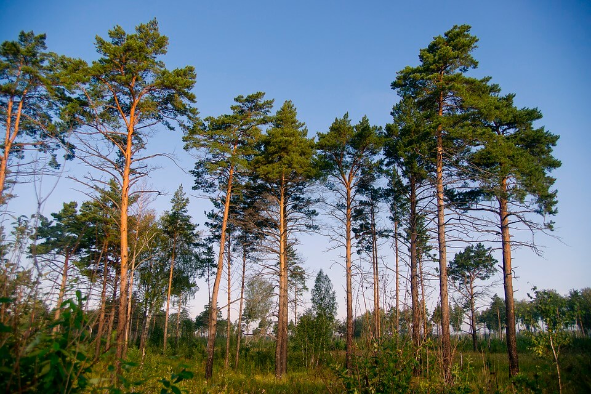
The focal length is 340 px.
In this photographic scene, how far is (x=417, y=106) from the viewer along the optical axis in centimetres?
1509

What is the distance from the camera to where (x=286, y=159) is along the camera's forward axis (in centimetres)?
1648

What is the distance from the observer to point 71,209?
23.2m

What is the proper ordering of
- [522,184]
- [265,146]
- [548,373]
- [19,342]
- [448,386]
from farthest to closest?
1. [265,146]
2. [522,184]
3. [548,373]
4. [448,386]
5. [19,342]

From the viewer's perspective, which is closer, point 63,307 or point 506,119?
point 63,307

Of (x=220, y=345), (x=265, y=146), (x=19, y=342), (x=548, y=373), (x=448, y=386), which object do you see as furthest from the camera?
(x=220, y=345)

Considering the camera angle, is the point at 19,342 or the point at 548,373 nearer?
the point at 19,342

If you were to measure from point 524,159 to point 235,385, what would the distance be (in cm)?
1343

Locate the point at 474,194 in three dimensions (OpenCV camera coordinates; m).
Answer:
(7.97, -0.10, 15.07)

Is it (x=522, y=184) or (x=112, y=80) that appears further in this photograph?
(x=522, y=184)

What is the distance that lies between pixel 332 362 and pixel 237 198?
42.1ft

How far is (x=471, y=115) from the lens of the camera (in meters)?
13.4

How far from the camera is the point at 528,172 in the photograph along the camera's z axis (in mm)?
13133

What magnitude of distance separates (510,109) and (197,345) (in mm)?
25994

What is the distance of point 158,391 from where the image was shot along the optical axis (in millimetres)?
6445

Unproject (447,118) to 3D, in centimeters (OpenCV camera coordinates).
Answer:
(593, -307, 1322)

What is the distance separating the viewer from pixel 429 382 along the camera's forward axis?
509 cm

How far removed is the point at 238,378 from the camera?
43.7ft

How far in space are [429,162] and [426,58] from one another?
453cm

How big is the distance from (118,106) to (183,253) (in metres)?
19.2

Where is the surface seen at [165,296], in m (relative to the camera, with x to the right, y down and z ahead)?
(-10.67, 8.19, 27.86)

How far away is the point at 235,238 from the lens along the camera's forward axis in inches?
813

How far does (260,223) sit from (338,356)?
1317cm
